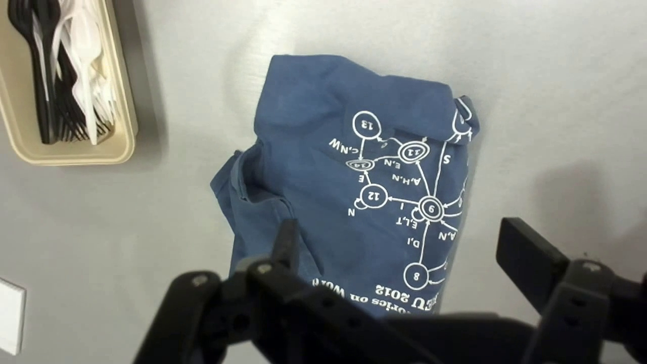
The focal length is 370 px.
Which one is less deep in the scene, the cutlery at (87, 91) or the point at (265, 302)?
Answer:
point at (265, 302)
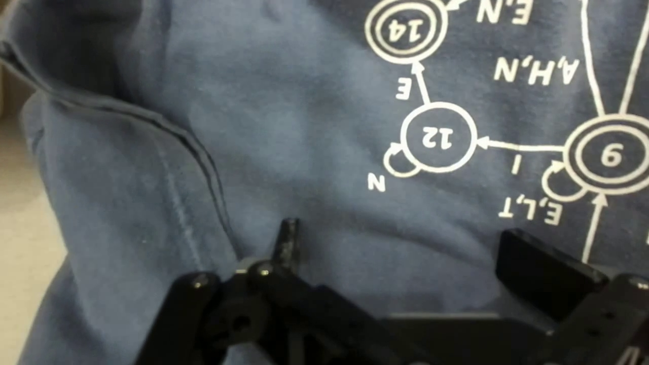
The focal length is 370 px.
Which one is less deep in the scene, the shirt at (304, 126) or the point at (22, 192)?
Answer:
shirt at (304, 126)
